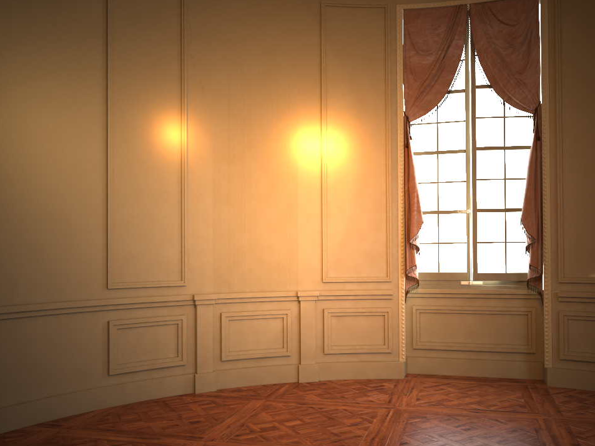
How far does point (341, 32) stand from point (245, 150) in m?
1.58

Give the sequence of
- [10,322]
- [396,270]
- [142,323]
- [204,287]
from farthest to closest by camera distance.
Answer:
1. [396,270]
2. [204,287]
3. [142,323]
4. [10,322]

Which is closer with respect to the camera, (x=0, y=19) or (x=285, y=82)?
(x=0, y=19)

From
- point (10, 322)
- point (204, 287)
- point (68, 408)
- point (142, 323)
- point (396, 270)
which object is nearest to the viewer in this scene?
point (10, 322)

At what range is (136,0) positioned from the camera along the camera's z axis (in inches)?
194

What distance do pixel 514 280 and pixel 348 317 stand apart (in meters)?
1.68

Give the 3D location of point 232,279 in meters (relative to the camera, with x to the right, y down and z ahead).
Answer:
(-0.61, 0.54, 5.24)

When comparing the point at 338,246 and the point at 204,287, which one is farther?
the point at 338,246

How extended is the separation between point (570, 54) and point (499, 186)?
1352 mm

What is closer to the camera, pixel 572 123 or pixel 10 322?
pixel 10 322

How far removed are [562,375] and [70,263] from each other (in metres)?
4.38

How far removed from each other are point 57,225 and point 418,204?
10.5 ft

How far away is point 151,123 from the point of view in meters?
4.95

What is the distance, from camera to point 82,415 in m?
4.33

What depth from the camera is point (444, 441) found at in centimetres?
355

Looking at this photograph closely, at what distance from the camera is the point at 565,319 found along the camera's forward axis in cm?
497

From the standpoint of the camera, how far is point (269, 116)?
547 centimetres

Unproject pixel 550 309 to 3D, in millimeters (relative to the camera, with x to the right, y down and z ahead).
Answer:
(2368, 811, 5055)

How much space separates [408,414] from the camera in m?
4.18

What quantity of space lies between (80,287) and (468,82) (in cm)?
416

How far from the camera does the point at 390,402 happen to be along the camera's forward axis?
14.9 feet

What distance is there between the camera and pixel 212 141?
524cm

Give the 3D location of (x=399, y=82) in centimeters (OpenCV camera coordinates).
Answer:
(103, -142, 561)
